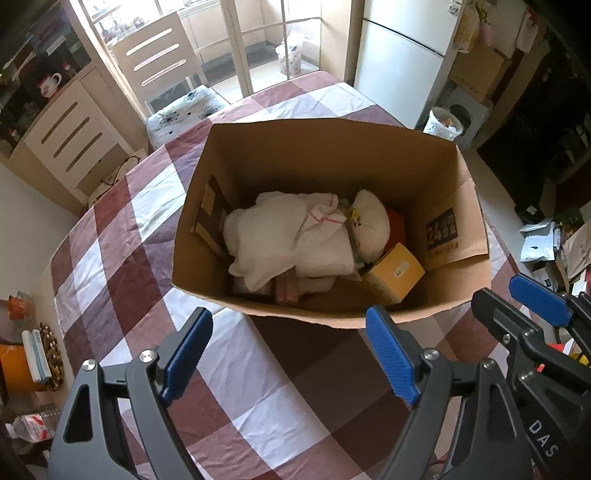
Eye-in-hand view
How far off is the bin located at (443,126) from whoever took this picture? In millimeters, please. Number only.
935
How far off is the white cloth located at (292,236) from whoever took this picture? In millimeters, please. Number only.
204
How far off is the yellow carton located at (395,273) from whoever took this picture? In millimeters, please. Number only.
205
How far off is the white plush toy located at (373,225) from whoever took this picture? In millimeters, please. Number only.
204
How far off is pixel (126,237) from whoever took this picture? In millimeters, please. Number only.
325
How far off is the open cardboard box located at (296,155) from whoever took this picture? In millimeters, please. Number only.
200
